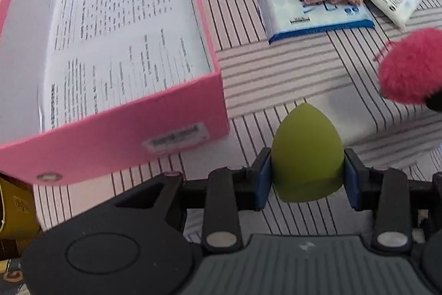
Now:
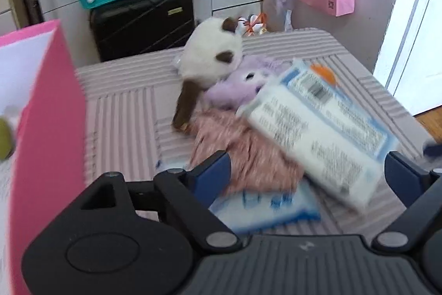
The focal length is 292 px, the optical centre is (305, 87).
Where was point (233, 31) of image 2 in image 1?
out of view
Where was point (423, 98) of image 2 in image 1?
out of view
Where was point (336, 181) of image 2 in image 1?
[386, 1]
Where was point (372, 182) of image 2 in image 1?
[410, 9]
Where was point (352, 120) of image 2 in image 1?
out of view
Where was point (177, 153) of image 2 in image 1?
out of view
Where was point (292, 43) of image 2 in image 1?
out of view
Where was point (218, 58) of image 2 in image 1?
out of view
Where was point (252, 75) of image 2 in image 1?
out of view
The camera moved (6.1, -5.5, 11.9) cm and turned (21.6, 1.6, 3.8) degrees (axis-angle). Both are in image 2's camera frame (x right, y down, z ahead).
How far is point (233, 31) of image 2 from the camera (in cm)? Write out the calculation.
In image 1: out of view, so can't triangulate
Depth ≈ 31.0 cm
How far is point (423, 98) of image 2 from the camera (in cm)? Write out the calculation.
In image 1: out of view, so can't triangulate
Depth ≈ 123.0 cm
